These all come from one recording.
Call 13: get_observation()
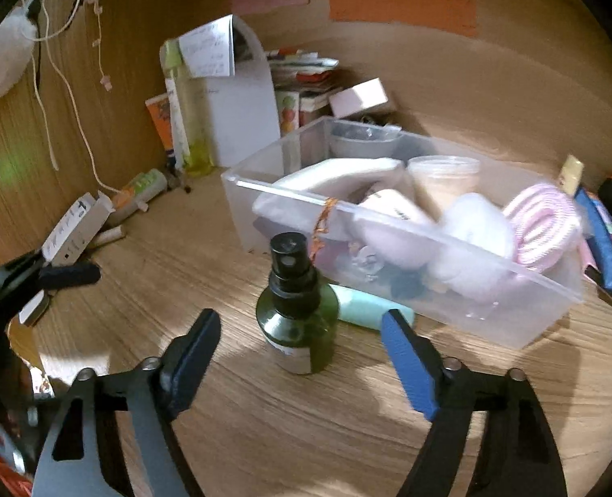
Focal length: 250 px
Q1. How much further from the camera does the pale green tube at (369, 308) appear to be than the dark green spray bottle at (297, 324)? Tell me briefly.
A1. Around 4.7 cm deeper.

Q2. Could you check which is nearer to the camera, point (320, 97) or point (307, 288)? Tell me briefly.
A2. The closer one is point (307, 288).

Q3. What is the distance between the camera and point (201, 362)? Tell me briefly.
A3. Estimated at 8.1 cm.

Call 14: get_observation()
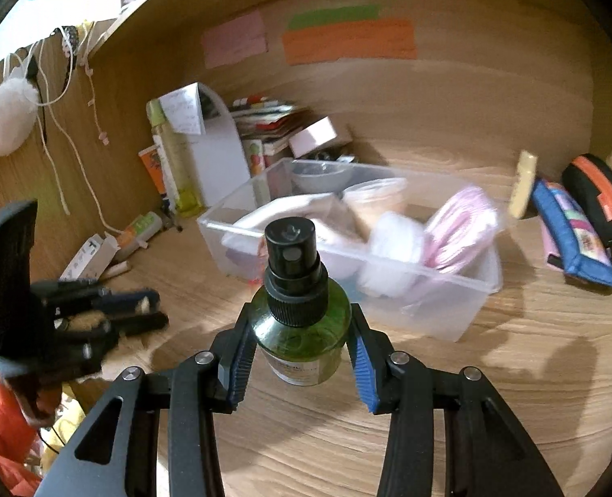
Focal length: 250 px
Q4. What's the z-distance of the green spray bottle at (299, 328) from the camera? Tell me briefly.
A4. Estimated at 8.6 cm.

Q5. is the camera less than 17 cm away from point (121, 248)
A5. No

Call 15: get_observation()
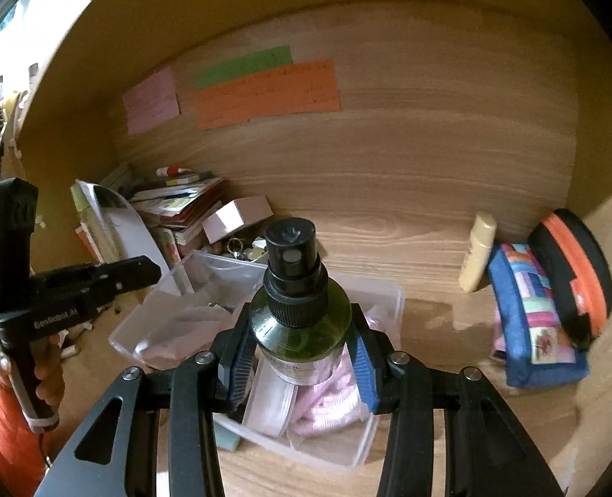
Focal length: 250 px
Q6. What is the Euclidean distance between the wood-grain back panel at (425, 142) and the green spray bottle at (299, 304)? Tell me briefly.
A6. It's about 25.4 cm.

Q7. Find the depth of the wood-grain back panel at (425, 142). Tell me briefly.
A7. Close to 24.1 cm.

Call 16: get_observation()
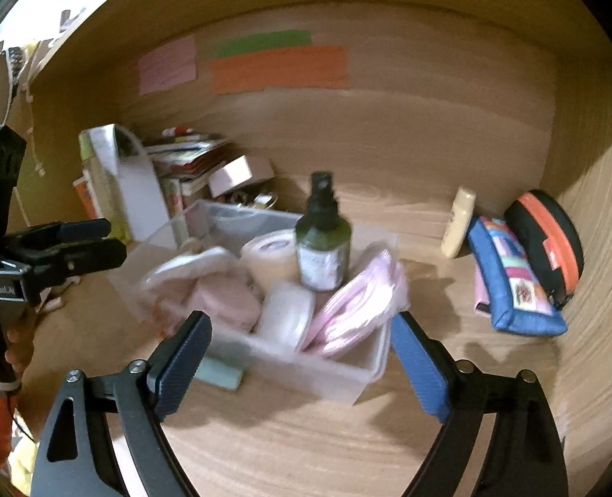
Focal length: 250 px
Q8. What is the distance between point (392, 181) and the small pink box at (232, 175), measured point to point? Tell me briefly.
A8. Estimated: 22.4 cm.

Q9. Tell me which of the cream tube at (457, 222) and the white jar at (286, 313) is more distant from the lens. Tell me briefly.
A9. I think the cream tube.

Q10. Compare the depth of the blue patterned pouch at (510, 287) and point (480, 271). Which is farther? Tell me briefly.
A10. The farther one is point (480, 271).

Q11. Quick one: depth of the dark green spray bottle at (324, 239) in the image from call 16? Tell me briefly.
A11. Approximately 16.5 cm.

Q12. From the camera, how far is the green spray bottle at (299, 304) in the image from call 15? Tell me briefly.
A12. It's roughly 7.6 cm from the lens.

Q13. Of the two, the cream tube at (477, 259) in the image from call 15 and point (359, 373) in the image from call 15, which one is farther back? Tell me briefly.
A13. The cream tube at (477, 259) in the image from call 15, it's more distant.

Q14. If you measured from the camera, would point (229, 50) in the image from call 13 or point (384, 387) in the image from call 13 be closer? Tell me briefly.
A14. Point (384, 387) in the image from call 13 is nearer.

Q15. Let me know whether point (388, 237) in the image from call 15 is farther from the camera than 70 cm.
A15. No

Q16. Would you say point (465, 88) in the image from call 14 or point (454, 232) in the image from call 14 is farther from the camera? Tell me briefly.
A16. Point (465, 88) in the image from call 14 lies farther out.

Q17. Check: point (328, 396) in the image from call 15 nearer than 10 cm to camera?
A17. No

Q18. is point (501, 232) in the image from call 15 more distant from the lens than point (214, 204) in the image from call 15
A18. No

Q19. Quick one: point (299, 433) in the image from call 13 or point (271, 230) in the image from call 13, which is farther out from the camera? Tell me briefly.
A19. I'd go with point (271, 230) in the image from call 13.

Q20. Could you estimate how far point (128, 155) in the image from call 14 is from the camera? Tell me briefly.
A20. 35.4 cm from the camera.

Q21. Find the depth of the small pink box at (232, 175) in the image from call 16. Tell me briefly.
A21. Estimated at 32.0 cm.

